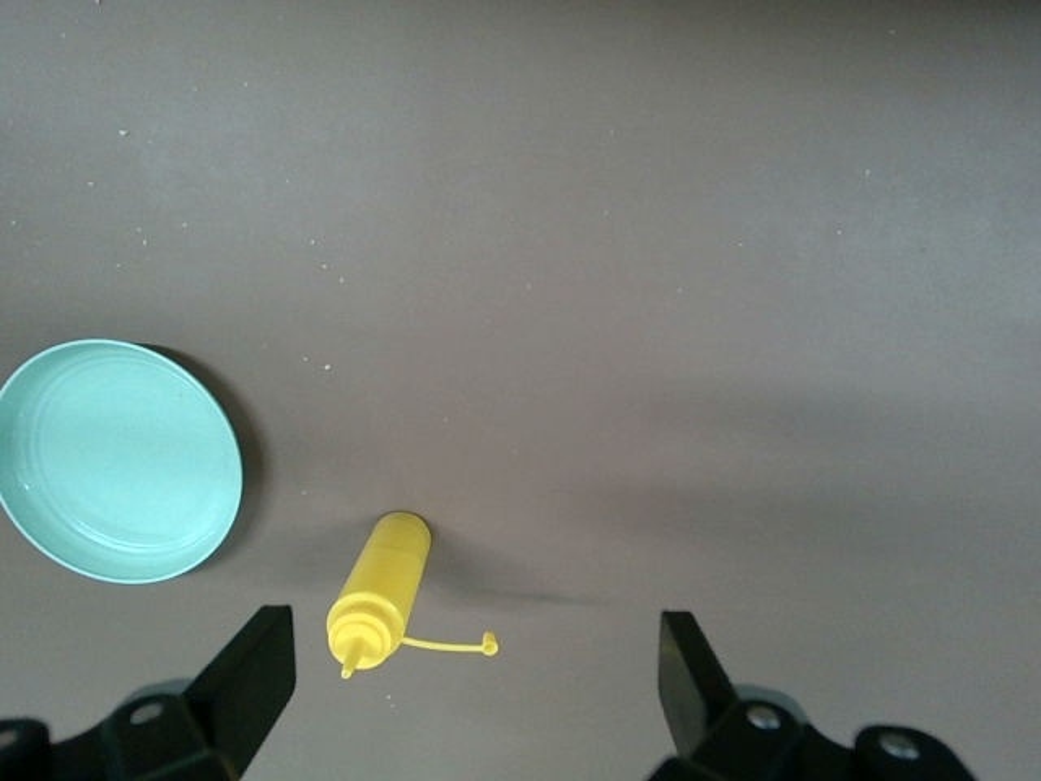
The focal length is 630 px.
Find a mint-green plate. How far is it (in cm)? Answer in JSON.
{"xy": [121, 462], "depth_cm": 50.7}
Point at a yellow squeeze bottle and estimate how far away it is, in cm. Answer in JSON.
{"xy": [366, 622], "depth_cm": 37.9}
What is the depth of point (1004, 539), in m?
0.503
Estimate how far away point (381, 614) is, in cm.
38.5
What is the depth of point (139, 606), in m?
0.540
